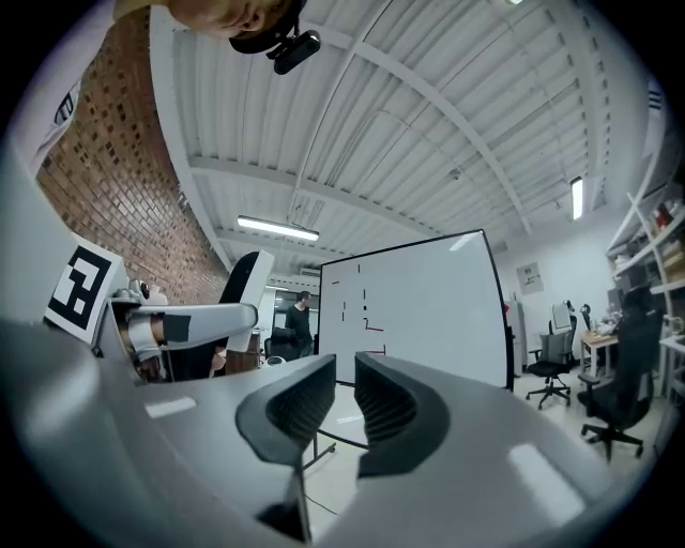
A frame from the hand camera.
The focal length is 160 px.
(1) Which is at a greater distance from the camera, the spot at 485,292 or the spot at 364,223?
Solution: the spot at 364,223
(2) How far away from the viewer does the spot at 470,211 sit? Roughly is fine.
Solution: 224 cm
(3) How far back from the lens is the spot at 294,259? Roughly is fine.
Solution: 391 cm
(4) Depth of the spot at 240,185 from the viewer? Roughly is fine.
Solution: 186 cm
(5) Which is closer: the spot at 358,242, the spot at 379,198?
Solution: the spot at 379,198
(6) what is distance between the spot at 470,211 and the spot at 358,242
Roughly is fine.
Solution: 220 cm
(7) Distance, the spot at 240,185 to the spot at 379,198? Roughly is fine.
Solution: 198 cm
